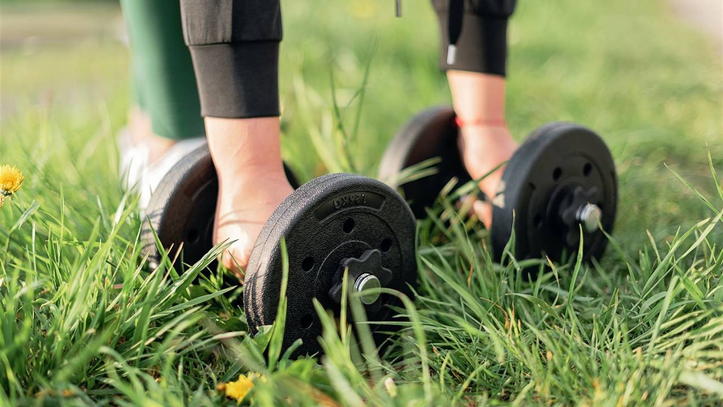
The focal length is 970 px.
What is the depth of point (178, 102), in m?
1.17
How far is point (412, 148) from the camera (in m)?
1.14
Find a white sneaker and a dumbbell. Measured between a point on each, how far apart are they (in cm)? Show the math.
White sneaker: pixel (146, 170), depth ≈ 110.6 cm
Dumbbell: pixel (310, 241), depth ≈ 87.2 cm
Gap across the image ≈ 21.1 cm
Depth gap = 110.6 - 87.2 = 23.4 cm
Total distance = √(gap across the image² + depth gap²) = √(21.1² + 23.4²) = 31.5 cm
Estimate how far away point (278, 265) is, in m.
0.86
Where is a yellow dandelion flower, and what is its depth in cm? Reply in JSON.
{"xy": [240, 386], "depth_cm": 81.8}
